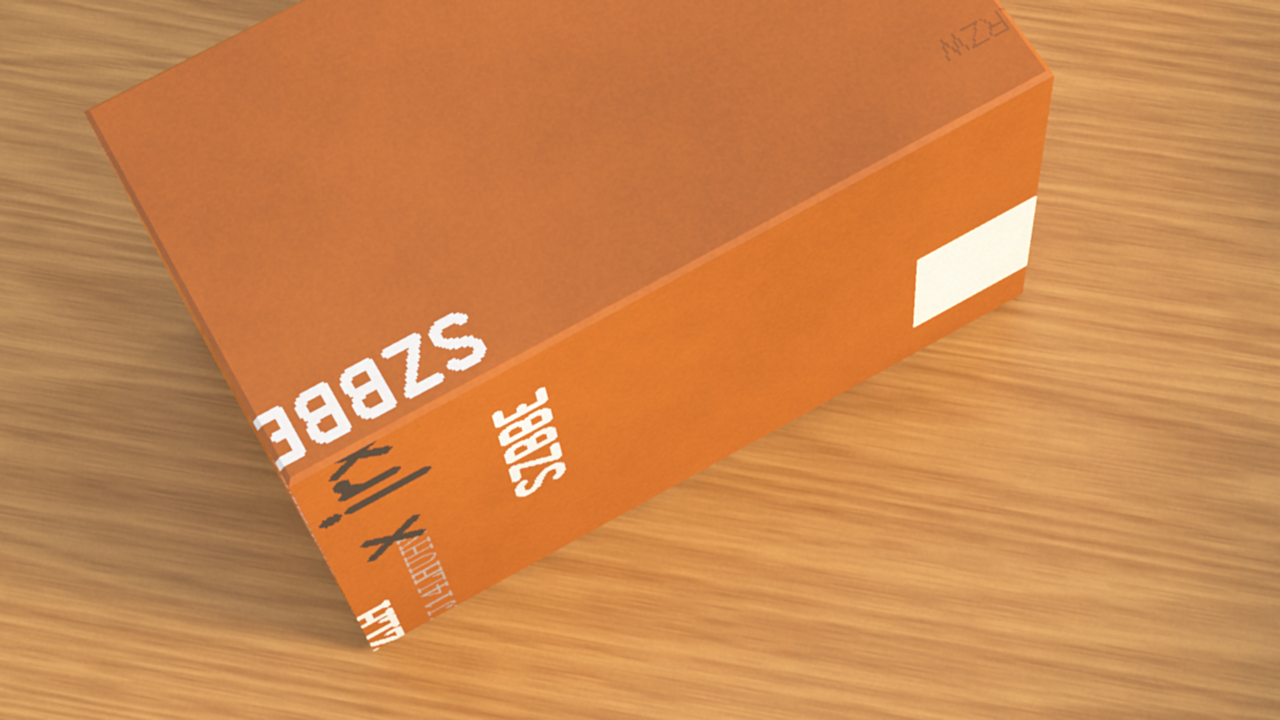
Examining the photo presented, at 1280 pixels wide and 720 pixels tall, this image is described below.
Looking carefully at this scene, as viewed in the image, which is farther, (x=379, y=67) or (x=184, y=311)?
(x=184, y=311)

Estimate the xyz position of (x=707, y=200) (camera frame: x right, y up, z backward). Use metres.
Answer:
(0.009, 0.022, -0.363)

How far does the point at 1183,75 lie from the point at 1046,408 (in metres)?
0.066

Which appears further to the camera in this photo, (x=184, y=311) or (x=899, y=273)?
(x=184, y=311)

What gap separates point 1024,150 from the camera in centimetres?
38.4

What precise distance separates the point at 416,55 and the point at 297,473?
0.064 metres

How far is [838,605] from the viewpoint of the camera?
0.413 m

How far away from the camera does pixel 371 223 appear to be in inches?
14.36

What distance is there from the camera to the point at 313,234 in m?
0.365

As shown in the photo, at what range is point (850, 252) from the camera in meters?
0.382

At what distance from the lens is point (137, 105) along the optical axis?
37.5 cm

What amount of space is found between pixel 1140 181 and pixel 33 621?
193 millimetres

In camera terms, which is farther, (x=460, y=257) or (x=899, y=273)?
(x=899, y=273)

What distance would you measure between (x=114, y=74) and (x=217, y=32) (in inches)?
0.76

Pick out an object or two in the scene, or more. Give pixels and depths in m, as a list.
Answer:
- box [568, 246]: 0.361 m

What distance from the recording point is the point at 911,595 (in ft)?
1.355

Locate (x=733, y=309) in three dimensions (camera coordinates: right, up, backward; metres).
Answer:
(0.013, 0.007, -0.377)

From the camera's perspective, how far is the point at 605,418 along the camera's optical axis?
1.266 ft
